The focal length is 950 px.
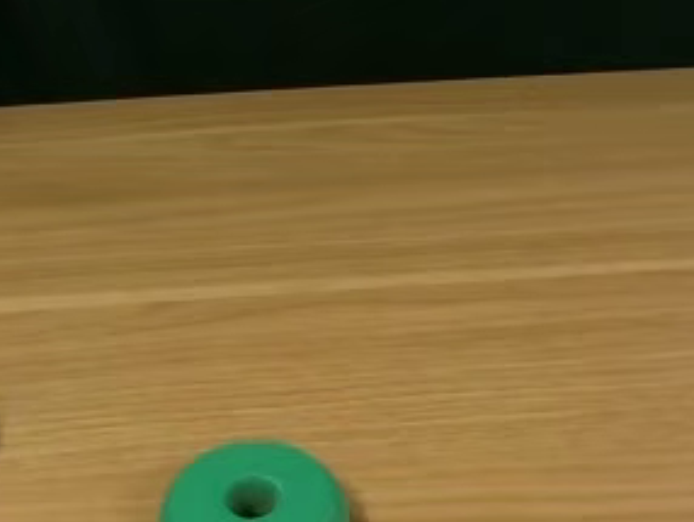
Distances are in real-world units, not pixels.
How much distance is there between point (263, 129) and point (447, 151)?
0.359 ft

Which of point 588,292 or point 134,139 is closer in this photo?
point 588,292

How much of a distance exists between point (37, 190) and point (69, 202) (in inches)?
1.05

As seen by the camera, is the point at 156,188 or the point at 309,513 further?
the point at 156,188

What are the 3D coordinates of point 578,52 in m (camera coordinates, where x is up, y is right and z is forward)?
(0.151, 0.167, 0.725)

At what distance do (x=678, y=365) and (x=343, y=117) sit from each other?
0.271 m

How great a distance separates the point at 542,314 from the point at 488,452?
9.0 cm

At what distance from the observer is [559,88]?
0.611 metres

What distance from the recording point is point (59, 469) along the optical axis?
31.7cm

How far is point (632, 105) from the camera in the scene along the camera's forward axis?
0.587 meters

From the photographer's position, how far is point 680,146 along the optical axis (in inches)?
21.23

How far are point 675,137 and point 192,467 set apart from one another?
1.212ft

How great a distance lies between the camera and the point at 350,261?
0.436m

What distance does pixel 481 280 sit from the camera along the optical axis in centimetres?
42.2

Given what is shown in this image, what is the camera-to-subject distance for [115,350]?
14.84 inches

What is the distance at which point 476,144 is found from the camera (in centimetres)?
54.2

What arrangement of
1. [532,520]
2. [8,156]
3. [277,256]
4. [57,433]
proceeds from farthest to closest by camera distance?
[8,156] → [277,256] → [57,433] → [532,520]

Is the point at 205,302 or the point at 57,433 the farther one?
the point at 205,302

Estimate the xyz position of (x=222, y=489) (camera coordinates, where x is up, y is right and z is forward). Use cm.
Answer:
(-7.0, -3.8, 28.2)

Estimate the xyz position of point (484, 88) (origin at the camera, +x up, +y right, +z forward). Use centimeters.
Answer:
(10.7, 8.4, 61.3)

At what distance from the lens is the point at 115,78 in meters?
0.721

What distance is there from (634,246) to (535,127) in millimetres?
136

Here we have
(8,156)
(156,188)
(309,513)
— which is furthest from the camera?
(8,156)
